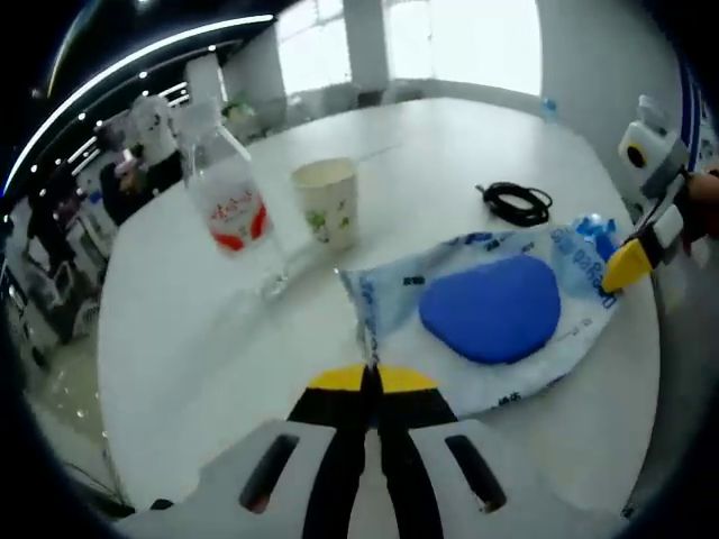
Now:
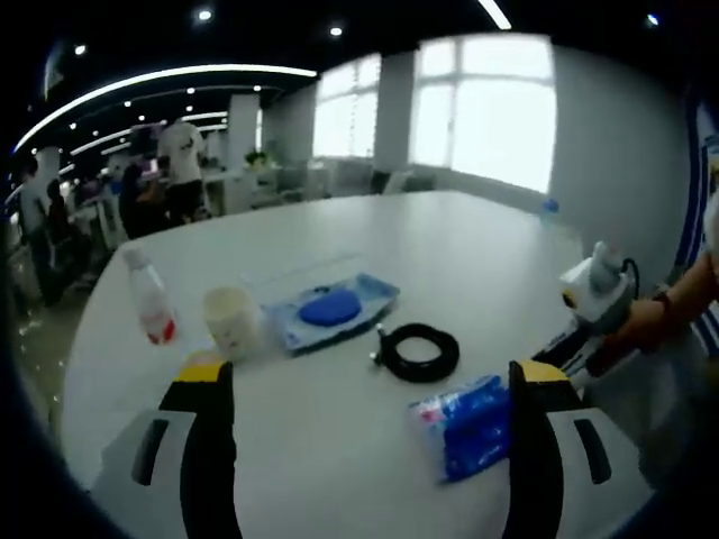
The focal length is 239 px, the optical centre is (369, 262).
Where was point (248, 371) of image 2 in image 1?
[361, 255]
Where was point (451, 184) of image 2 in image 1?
[441, 93]
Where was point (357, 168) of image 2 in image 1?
[339, 95]
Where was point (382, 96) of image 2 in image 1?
[349, 20]
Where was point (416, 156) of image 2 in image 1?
[397, 72]
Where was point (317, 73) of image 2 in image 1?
[273, 16]
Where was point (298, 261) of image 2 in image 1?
[343, 157]
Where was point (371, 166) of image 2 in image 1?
[354, 90]
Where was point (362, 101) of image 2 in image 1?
[328, 30]
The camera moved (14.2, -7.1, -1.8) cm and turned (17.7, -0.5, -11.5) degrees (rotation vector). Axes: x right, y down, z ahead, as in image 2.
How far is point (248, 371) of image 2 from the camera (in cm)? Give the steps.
Same point in image 1: (361, 255)
Lens distortion: too large to triangulate
Estimated depth ≈ 24.7 cm
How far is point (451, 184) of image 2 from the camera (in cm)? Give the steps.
Same point in image 1: (441, 93)
Lens distortion: too large to triangulate
Estimated depth ≈ 243.4 cm
